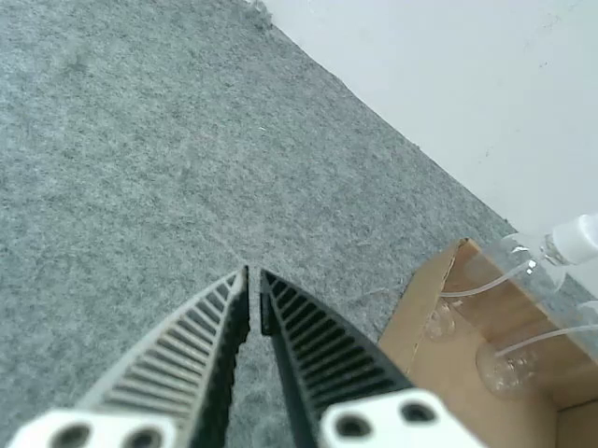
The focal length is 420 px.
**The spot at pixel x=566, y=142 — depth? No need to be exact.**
Roughly 0.39m.

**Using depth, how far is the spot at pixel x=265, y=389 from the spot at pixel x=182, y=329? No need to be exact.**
Roughly 0.14m.

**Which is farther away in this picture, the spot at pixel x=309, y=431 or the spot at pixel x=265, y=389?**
The spot at pixel x=265, y=389.

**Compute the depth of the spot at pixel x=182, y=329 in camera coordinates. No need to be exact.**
Roughly 0.10m.

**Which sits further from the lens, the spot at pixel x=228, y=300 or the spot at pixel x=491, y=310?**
The spot at pixel x=491, y=310.

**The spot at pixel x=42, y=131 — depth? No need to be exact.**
Roughly 0.24m.

